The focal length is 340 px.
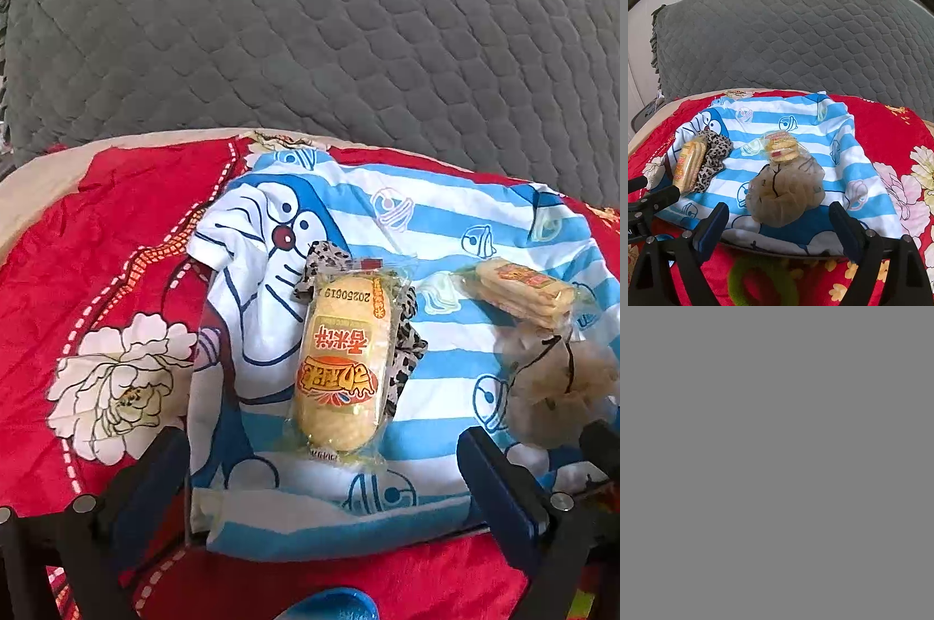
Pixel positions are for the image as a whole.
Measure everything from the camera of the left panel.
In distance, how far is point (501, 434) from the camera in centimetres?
17.0

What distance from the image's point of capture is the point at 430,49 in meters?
0.348

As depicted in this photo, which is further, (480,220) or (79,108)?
(79,108)

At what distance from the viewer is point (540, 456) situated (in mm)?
155

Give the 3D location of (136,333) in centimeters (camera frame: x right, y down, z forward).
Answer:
(-10.1, 1.2, 18.2)

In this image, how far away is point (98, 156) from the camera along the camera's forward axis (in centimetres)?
32.7

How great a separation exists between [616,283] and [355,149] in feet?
1.036

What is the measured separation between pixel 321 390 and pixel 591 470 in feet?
0.508

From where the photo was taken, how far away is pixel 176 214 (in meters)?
0.262

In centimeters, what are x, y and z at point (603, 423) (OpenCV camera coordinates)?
(12.5, 4.6, 10.1)

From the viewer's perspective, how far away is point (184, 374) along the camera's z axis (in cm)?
17.3

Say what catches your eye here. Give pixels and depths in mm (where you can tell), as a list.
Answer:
- blue striped cloth (449, 230): 262 mm
- long rice cracker pack (340, 364): 145 mm
- red flower sheet (15, 308)

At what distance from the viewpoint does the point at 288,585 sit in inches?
4.60

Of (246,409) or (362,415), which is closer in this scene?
(362,415)

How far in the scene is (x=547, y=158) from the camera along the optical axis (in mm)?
429

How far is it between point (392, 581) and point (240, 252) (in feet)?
0.596

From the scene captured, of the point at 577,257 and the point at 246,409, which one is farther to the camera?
the point at 577,257

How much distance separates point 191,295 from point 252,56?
0.365m
